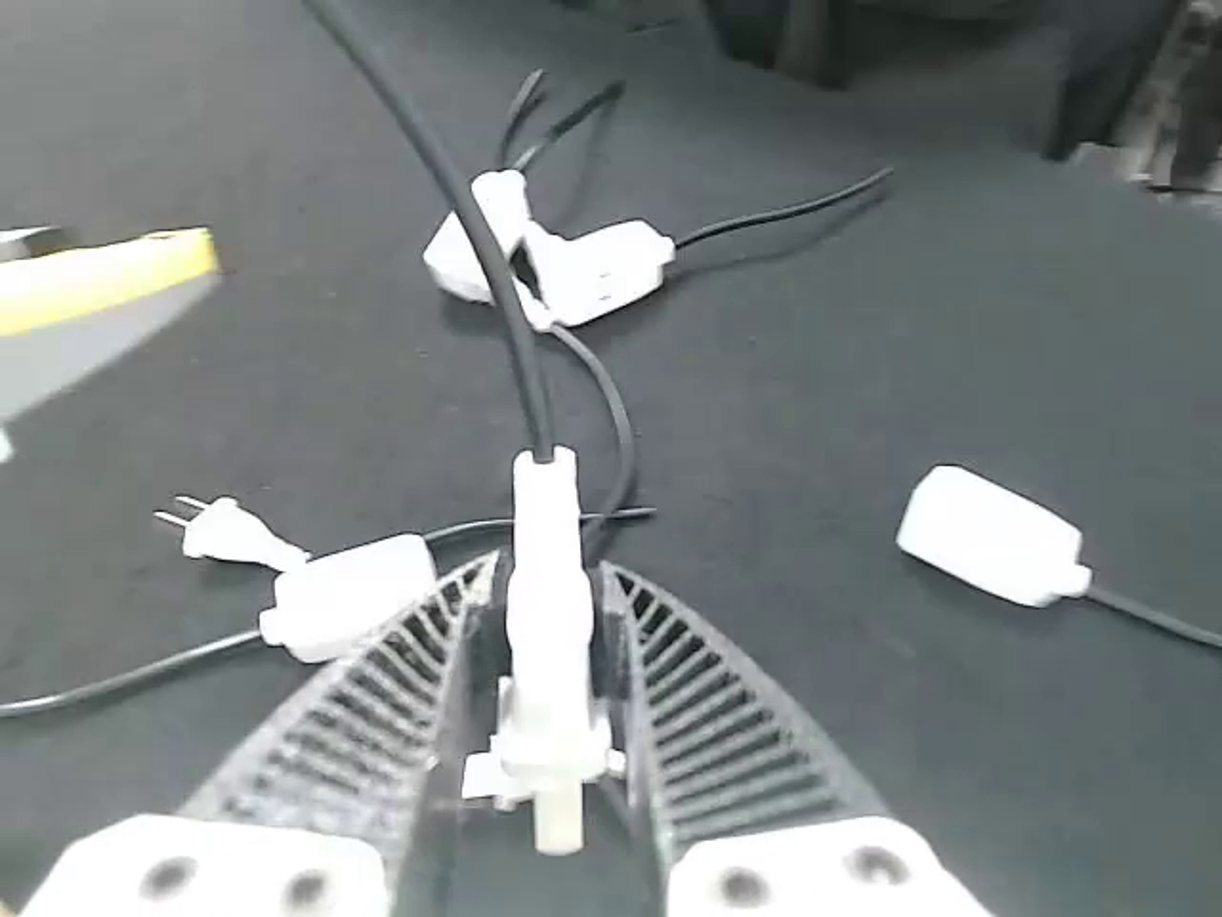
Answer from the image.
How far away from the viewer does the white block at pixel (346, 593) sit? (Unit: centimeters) 27.8 cm.
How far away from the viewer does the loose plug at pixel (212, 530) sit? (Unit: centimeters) 30.1 cm.
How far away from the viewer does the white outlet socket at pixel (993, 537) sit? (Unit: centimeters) 28.7 cm.
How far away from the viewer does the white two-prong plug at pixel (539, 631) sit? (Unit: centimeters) 11.8 cm.
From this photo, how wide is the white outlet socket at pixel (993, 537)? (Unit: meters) 0.033 m.
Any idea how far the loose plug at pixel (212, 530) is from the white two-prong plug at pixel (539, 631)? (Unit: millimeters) 222 mm.
